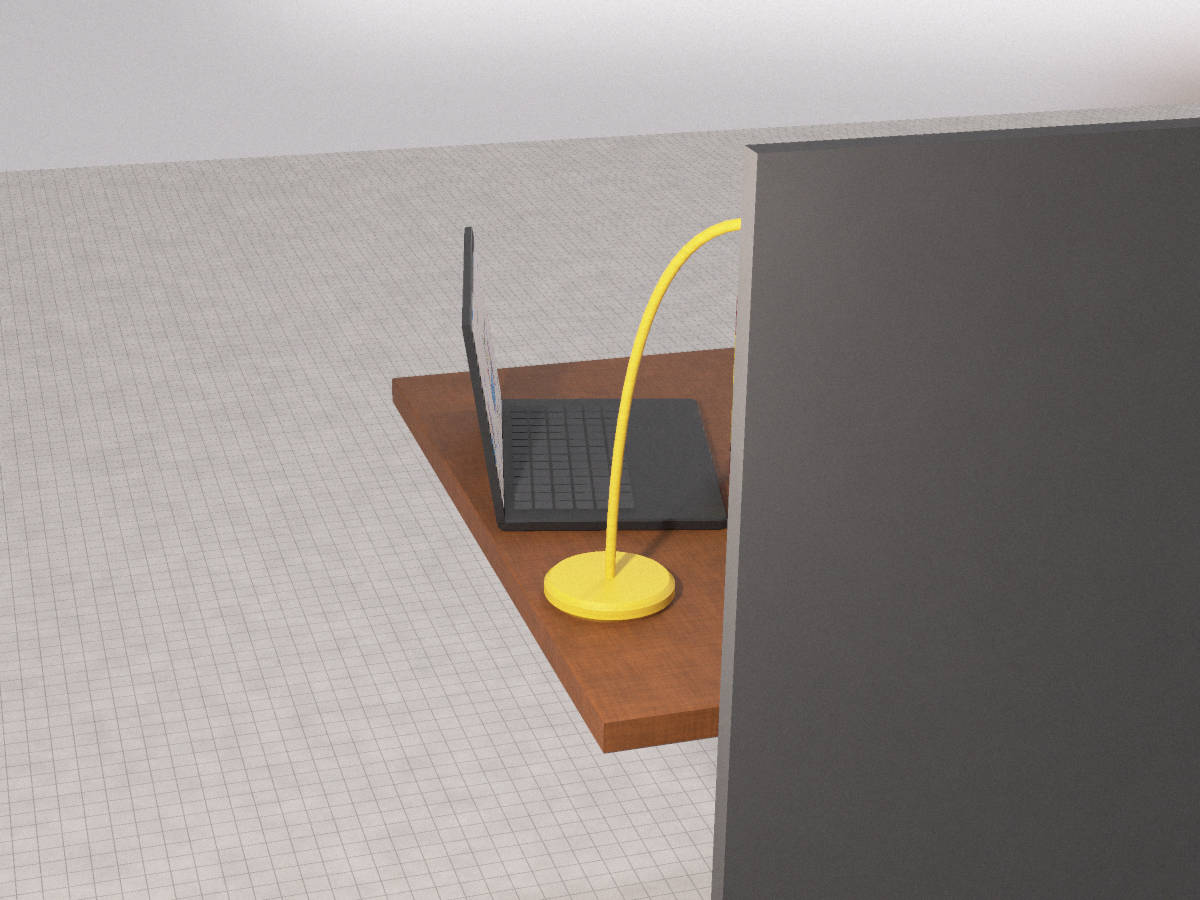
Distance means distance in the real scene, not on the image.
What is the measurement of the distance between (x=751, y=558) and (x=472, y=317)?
68.9 cm

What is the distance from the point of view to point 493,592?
3428 millimetres

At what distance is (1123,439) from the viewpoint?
124.4 centimetres

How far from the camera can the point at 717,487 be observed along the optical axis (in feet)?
6.337

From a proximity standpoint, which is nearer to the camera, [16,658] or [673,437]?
[673,437]

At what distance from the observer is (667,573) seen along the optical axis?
1742mm

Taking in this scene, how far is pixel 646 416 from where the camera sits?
6.890 ft

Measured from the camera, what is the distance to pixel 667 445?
2027 millimetres

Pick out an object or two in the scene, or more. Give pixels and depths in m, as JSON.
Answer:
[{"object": "laptop", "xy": [575, 448], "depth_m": 2.013}]

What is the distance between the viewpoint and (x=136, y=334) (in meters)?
4.615

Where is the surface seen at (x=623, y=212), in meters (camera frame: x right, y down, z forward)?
(0.065, -0.658, 5.627)

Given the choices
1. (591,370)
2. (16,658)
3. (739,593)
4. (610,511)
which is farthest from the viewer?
(16,658)

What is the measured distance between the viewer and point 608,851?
271.5 centimetres

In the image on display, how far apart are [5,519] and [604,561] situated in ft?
7.186

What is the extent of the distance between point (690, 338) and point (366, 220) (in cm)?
125.6

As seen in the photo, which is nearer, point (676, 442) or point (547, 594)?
point (547, 594)

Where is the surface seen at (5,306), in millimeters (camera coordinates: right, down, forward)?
(-1399, -338, 4784)

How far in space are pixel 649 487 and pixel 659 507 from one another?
0.047m
